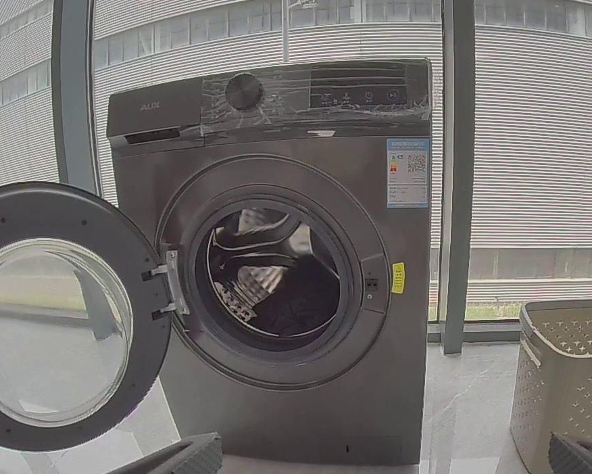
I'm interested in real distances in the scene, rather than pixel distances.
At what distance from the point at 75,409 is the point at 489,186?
4.070ft

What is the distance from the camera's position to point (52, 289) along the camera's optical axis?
518mm

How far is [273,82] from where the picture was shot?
547 mm

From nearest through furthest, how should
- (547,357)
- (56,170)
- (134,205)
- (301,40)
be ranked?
(547,357) → (134,205) → (301,40) → (56,170)

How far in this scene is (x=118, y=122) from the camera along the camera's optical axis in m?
0.629

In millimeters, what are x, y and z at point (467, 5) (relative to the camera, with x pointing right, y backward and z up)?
(466, -844, 696)

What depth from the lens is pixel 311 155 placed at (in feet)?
1.831

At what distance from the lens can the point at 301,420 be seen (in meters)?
0.696

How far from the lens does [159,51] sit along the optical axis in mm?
1283

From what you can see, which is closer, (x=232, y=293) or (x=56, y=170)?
(x=232, y=293)

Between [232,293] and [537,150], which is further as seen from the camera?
[537,150]

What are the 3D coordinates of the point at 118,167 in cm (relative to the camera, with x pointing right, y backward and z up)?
(-34.2, -65.6, 13.3)

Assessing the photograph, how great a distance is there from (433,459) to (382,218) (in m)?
0.593

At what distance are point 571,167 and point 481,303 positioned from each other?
1.969 feet

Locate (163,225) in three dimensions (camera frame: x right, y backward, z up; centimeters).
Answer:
(-25.1, -66.3, 2.3)

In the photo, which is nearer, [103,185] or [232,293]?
[232,293]

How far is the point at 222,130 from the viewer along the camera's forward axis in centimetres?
58.0

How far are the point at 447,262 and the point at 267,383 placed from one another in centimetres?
70.9

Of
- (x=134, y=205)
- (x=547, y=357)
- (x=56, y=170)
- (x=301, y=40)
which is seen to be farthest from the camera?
(x=56, y=170)

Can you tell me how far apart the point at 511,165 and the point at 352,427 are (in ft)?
3.096

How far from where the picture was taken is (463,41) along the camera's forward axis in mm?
876

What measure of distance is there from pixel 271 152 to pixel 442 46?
84.3 centimetres

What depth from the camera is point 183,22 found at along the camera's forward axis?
48.56 inches
